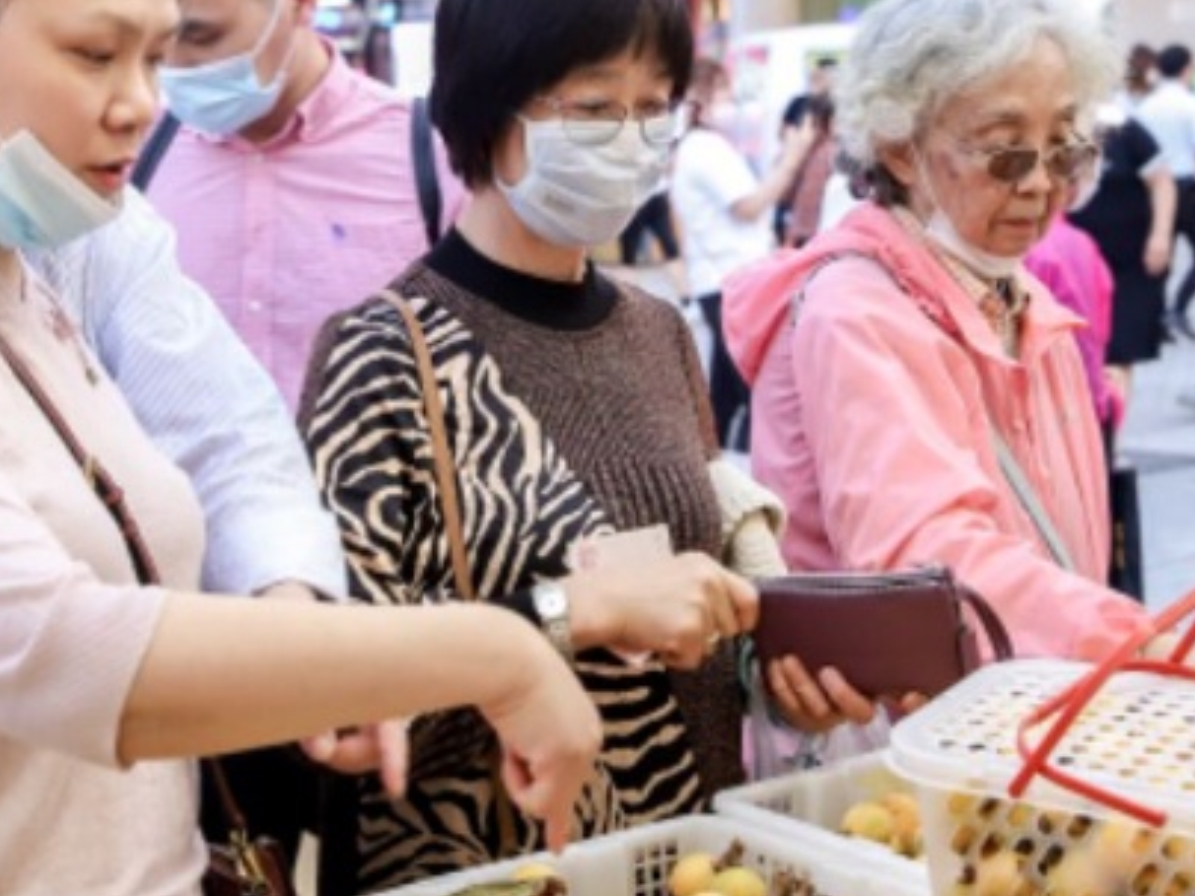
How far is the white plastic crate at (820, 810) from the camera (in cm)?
234.6
